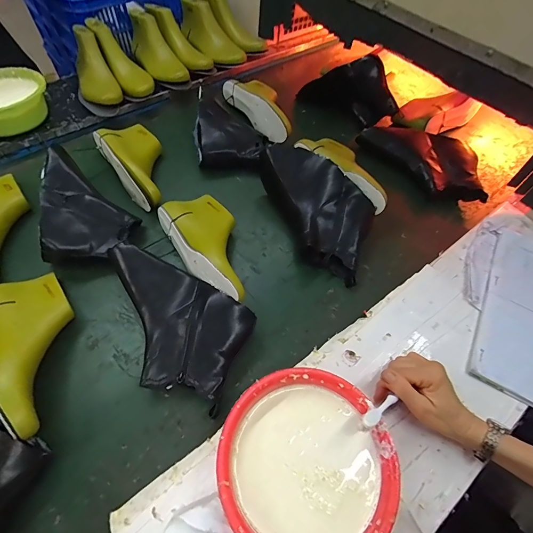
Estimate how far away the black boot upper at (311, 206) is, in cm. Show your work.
Edges: (261, 155), (359, 253)
Actual size: about 26.6 cm
Size in the image = sqrt((359 - 261)^2 + (253 - 155)^2) = 139 px
Focal length: about 330 px
Depth = focal length * actual size / size in the image = 330 * 26.6 / 139 = 63.2 cm
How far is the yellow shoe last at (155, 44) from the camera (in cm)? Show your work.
Edges: (128, 9), (176, 83)
Actual size: about 23.5 cm
Size in the image = sqrt((176 - 128)^2 + (83 - 9)^2) = 88 px
Depth = focal length * actual size / size in the image = 330 * 23.5 / 88 = 88.1 cm
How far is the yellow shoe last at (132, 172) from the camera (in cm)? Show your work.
Edges: (101, 128), (155, 207)
Actual size: about 19.8 cm
Size in the image = sqrt((155 - 101)^2 + (207 - 128)^2) = 96 px
Depth = focal length * actual size / size in the image = 330 * 19.8 / 96 = 68.1 cm
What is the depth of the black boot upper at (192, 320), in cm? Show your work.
Edges: (111, 255), (256, 320)
Actual size: about 24.6 cm
Size in the image = sqrt((256 - 111)^2 + (320 - 255)^2) = 159 px
Depth = focal length * actual size / size in the image = 330 * 24.6 / 159 = 51.1 cm
